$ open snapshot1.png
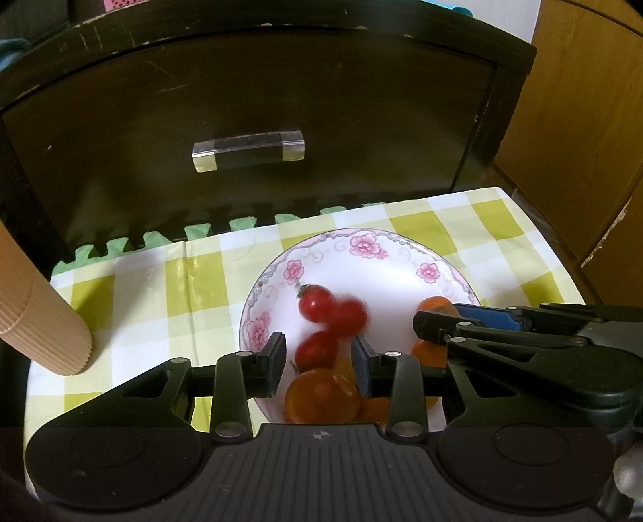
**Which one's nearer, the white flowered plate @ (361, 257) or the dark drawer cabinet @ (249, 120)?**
The dark drawer cabinet

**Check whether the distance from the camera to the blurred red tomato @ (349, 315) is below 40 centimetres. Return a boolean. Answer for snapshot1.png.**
True

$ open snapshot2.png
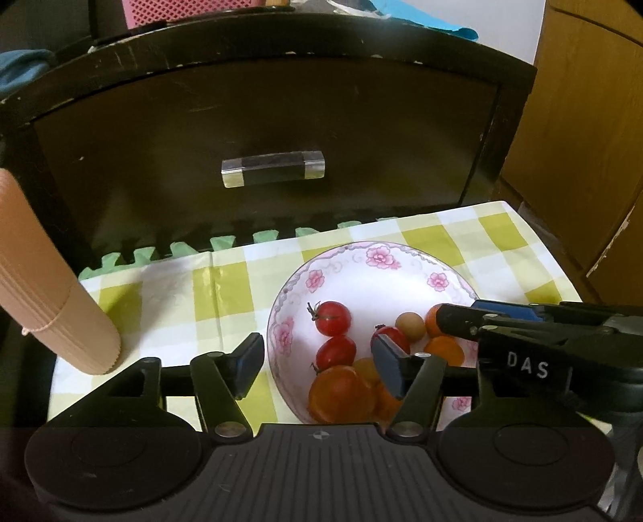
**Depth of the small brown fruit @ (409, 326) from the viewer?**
23.0 centimetres

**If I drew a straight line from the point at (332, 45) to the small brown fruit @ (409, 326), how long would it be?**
22.9 centimetres

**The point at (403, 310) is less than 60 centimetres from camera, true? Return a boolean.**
True

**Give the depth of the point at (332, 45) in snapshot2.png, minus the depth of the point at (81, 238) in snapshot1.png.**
-6.3 centimetres

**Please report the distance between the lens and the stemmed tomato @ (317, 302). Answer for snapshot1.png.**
20.9 centimetres

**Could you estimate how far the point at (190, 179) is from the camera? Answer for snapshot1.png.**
23.9 centimetres

